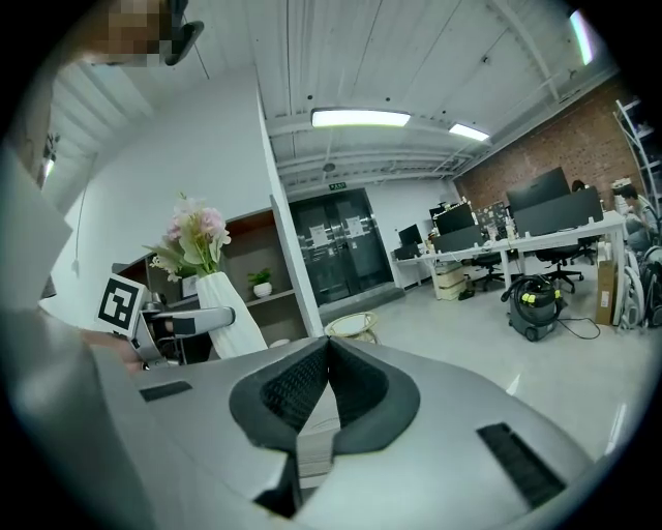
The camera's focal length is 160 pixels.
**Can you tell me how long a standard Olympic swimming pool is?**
50 metres

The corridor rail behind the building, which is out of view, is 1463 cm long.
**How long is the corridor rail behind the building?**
The corridor rail is 1463 cm long.

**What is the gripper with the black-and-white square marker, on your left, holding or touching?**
A white vase

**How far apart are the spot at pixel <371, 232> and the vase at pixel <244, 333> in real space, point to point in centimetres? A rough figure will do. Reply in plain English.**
Just about 367 centimeters.

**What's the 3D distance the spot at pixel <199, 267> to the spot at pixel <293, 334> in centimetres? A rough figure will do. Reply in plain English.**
48 centimeters

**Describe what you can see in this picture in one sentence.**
An office-like room with a brick wall, desks with monitors, a vacuum cleaner on a shiny floor, and a white vase of pale flowers near a shelf on the left.

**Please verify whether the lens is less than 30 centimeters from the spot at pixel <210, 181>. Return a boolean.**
False

